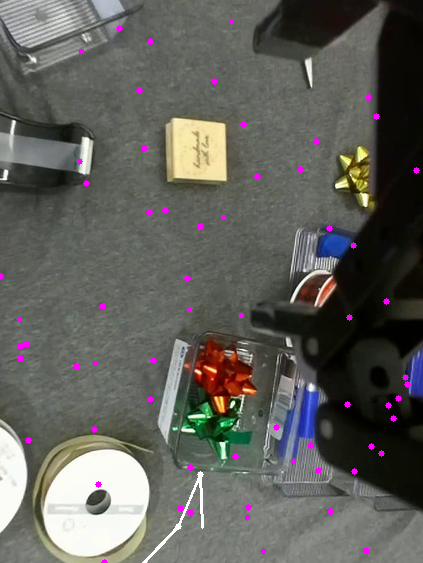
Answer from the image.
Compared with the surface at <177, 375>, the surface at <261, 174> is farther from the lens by 6.0 centimetres.
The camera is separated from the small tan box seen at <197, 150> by 39.7 centimetres.
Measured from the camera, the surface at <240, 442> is 39.8 centimetres away.
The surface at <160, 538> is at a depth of 42.0 centimetres.
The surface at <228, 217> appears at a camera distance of 43.7 centimetres.
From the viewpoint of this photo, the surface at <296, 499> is 47.4 centimetres away.
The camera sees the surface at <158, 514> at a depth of 41.9 centimetres.
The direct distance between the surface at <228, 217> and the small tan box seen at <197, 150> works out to 7.1 centimetres.
